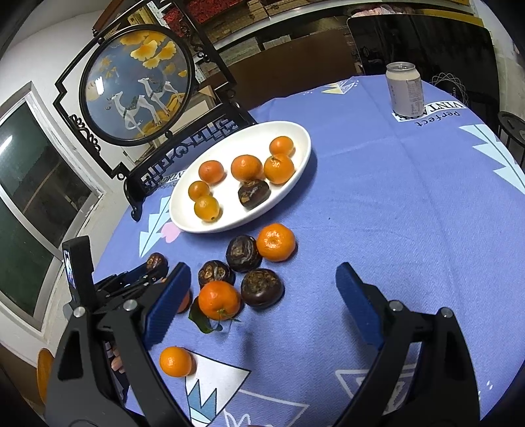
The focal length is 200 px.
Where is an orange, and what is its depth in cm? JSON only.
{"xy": [276, 240], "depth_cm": 19.1}
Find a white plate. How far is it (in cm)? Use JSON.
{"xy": [254, 140], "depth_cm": 38.1}
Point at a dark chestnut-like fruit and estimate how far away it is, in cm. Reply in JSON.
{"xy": [243, 257], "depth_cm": 20.3}
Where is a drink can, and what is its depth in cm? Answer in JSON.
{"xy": [403, 79], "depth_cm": 20.5}
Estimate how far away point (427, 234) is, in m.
0.142
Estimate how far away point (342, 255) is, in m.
0.177
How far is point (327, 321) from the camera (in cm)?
14.4
